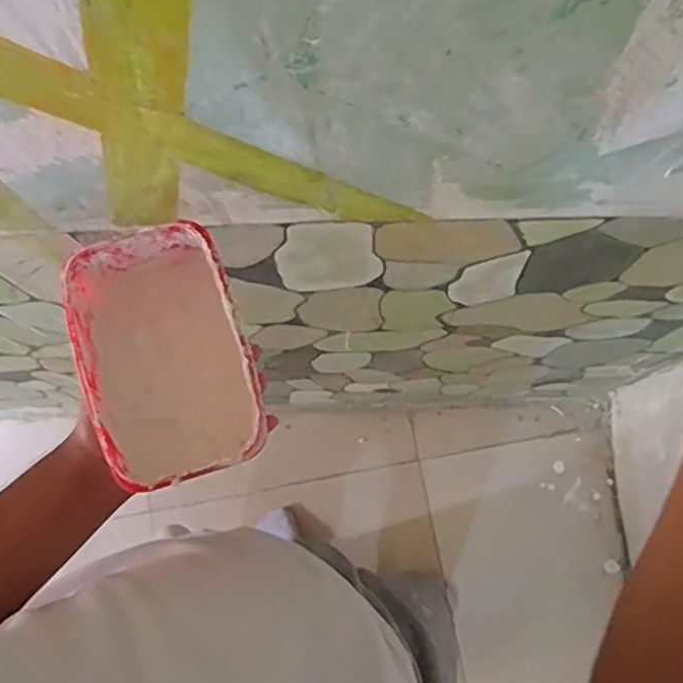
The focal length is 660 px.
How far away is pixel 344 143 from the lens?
457 mm

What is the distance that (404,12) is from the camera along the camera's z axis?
333mm

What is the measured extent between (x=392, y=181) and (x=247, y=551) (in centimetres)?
29.8

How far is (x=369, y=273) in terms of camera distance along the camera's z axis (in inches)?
28.52

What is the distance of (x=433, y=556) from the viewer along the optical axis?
1457 mm

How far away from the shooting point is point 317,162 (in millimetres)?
480

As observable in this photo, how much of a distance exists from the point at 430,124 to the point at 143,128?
7.34 inches

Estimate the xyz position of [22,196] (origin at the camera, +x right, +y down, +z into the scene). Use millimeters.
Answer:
(-249, -113, 515)

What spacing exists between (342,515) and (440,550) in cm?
22.9

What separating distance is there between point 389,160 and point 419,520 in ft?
3.75

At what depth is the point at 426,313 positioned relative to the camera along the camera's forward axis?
86.7 cm

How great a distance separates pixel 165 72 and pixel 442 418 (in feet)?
4.01

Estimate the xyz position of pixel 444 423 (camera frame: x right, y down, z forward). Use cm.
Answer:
(23.5, 18.6, 150.7)

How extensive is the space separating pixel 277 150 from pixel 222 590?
0.29 metres

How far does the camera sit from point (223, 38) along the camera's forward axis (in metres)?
0.35

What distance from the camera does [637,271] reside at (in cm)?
73.4

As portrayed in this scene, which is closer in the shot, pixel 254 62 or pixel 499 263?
pixel 254 62

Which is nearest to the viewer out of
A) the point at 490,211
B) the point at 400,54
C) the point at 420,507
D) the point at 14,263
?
the point at 400,54

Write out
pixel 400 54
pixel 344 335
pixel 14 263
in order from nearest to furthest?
pixel 400 54, pixel 14 263, pixel 344 335

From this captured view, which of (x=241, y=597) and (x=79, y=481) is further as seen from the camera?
(x=79, y=481)

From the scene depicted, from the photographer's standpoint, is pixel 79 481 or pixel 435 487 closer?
pixel 79 481

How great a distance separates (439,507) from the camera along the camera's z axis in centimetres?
148.6

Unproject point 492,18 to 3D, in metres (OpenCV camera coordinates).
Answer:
(0.078, -0.166, 0.340)
